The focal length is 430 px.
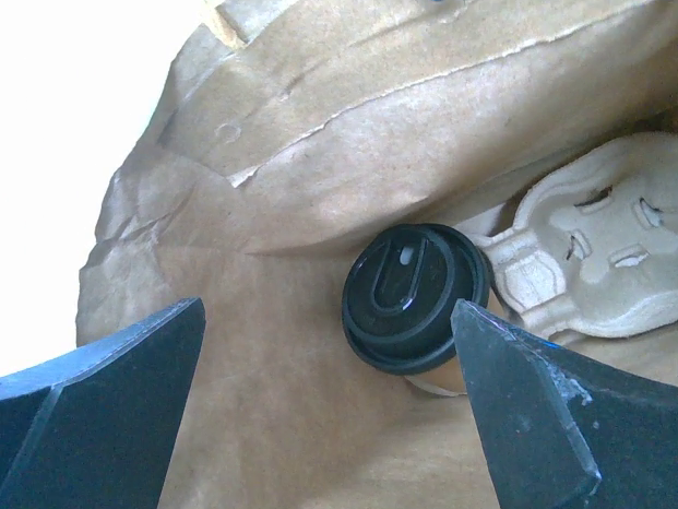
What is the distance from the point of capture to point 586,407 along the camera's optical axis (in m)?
0.073

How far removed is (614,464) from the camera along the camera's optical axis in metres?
0.066

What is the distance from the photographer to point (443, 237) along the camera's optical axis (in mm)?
224

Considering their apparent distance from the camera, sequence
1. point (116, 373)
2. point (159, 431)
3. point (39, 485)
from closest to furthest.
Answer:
1. point (39, 485)
2. point (116, 373)
3. point (159, 431)

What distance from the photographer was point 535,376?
9.1 cm

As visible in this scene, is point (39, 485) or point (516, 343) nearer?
point (39, 485)

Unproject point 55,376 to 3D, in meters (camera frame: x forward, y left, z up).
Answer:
(0.079, 0.054, -0.023)

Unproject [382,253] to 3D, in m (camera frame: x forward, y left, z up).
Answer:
(0.237, -0.024, 0.000)

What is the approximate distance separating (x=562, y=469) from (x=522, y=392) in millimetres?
19

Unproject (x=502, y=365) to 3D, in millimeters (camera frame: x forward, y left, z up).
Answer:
(109, -42, -28)

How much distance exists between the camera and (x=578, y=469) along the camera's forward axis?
0.248 ft

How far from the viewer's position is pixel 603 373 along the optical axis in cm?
8.5

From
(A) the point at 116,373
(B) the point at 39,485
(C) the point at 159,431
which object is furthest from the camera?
(C) the point at 159,431

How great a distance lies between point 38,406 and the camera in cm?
6.6

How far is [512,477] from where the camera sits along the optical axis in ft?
0.335

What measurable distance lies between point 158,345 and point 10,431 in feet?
0.170

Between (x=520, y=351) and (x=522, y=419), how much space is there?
16 millimetres

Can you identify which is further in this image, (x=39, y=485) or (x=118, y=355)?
(x=118, y=355)

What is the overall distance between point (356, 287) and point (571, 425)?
0.169 m

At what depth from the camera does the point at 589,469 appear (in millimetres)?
72

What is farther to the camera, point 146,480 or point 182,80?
point 182,80

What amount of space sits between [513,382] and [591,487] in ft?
0.101

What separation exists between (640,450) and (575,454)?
1.8 cm
